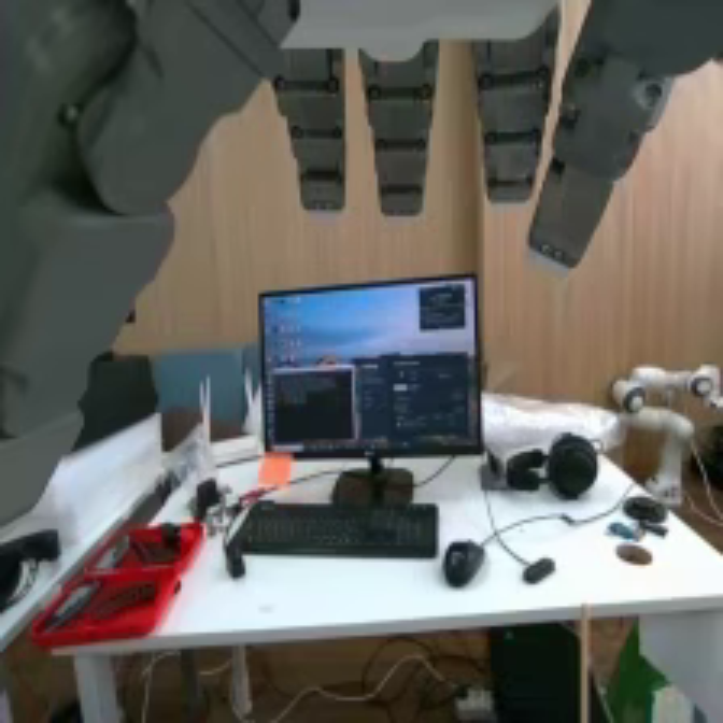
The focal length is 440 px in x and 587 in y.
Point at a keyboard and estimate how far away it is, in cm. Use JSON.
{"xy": [269, 527], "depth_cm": 98.2}
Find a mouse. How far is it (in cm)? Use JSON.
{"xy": [463, 560], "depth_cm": 79.3}
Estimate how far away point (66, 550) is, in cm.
98.1
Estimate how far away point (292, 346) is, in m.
1.12
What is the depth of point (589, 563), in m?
0.81
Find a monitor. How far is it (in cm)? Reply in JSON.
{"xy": [372, 372], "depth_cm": 108.2}
